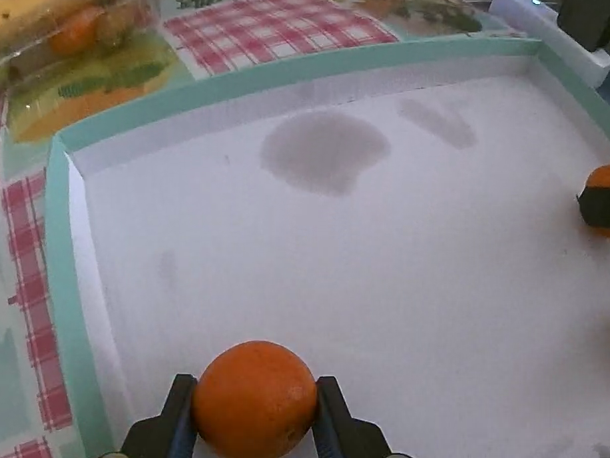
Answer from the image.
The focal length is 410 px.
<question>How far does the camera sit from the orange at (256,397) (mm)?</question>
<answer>97 millimeters</answer>
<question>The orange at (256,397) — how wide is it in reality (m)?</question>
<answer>0.03 meters</answer>
